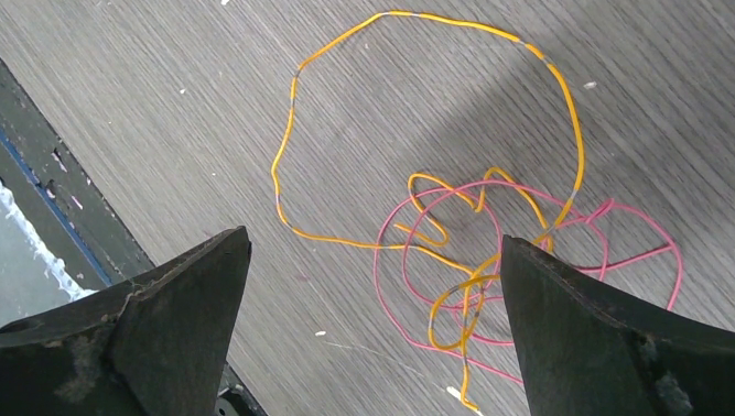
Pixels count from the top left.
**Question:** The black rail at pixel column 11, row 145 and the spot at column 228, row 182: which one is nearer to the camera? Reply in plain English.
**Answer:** Closer: the spot at column 228, row 182

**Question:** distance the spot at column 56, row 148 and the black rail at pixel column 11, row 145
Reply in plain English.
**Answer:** Close to 6.2 centimetres.

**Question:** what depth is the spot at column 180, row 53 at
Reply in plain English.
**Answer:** About 26.0 centimetres from the camera.

